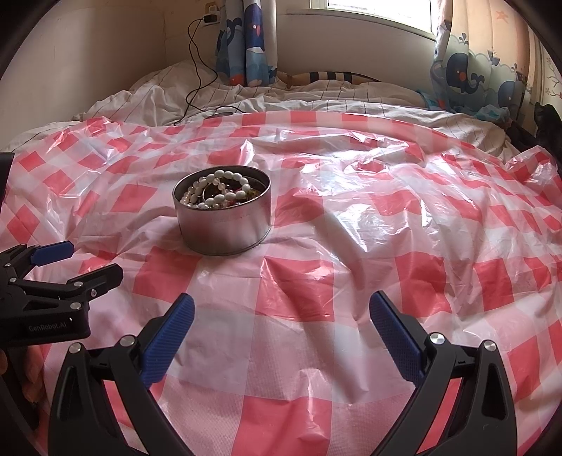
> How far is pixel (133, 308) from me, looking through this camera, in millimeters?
around 144 mm
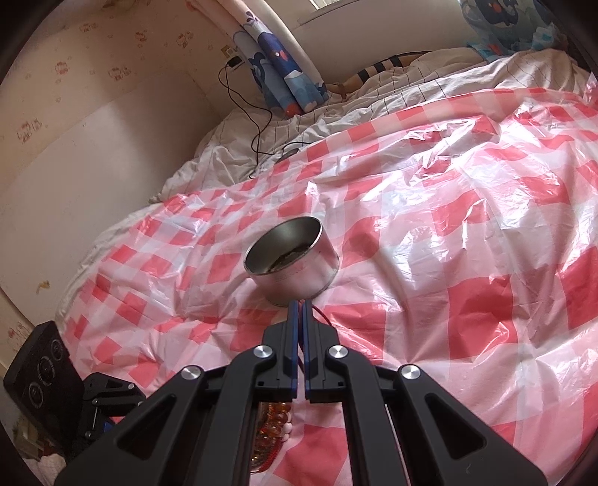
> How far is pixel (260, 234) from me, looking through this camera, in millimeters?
around 358 mm
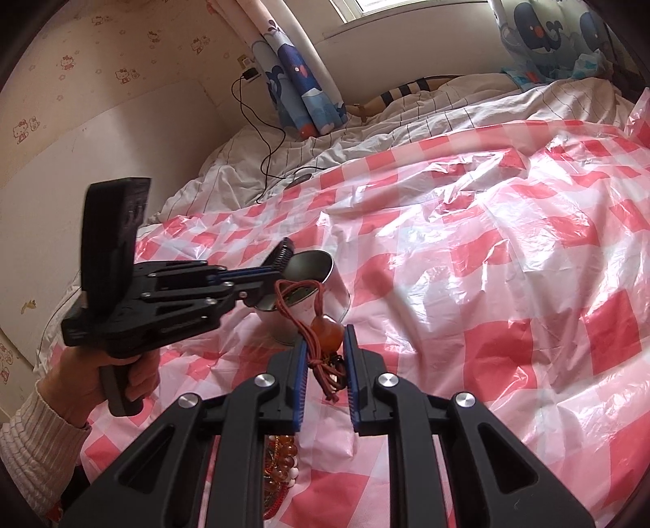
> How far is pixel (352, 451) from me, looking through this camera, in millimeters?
around 140 mm
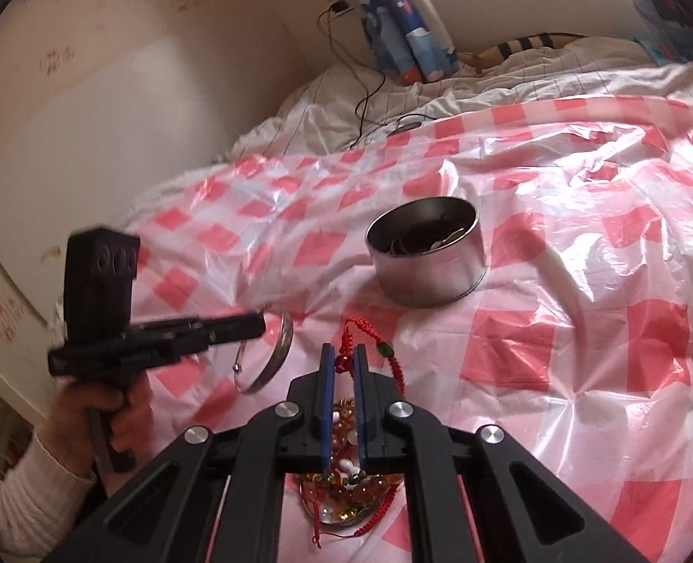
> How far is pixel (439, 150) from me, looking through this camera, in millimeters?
around 386 mm
